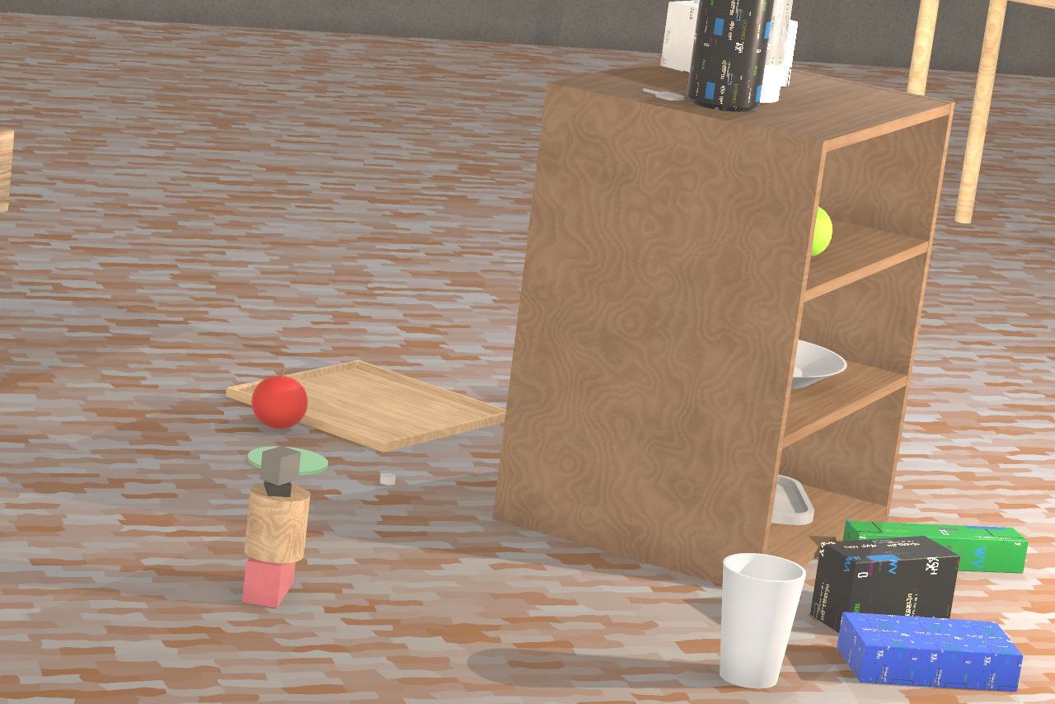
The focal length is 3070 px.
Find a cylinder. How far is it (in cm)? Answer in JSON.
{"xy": [277, 525], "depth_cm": 294.2}
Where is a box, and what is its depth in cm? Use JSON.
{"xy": [929, 652], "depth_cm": 295.6}
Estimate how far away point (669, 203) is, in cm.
313.6
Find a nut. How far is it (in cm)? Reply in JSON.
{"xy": [387, 479], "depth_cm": 336.9}
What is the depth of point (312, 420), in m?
3.547
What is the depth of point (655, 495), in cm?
320.3
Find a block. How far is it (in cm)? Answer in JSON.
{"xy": [267, 582], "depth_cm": 295.0}
